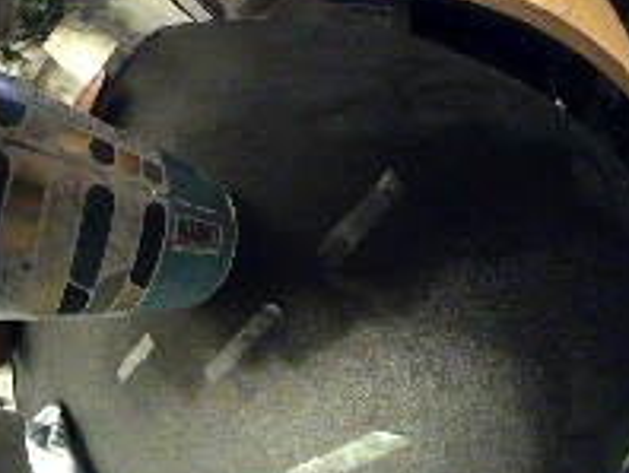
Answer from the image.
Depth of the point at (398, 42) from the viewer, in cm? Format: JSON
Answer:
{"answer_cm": 10.7}
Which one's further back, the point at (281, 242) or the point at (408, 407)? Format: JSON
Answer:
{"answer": "point at (281, 242)"}
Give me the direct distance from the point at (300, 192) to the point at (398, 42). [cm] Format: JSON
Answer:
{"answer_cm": 10.4}
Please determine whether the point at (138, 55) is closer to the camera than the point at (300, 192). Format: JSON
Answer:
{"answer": false}
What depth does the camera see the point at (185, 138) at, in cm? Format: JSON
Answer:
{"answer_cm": 14.5}
